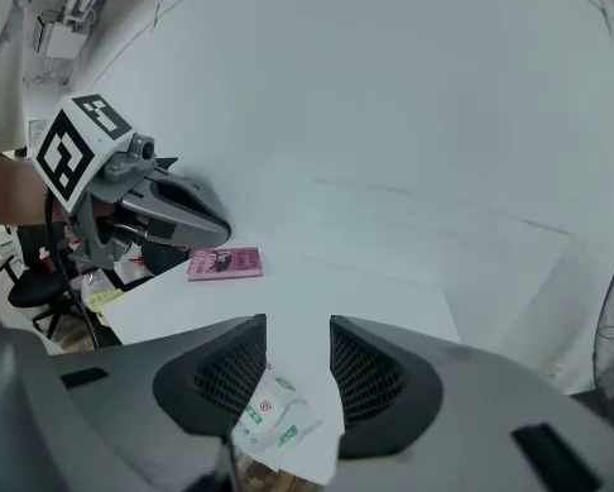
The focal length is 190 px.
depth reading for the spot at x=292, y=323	49 cm
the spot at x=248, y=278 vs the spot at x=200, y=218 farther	the spot at x=248, y=278
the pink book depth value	65 cm
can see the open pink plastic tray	no
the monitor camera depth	monitor not visible
